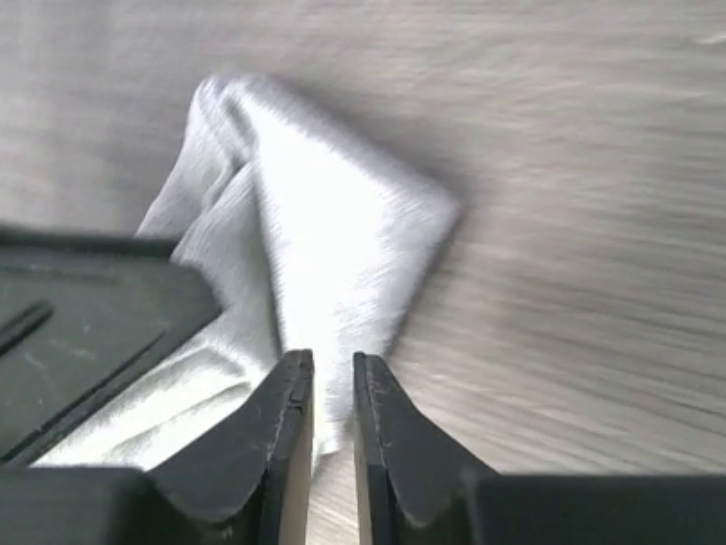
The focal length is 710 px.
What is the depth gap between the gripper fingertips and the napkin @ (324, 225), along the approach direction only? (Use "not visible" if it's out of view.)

0.058 meters ahead.

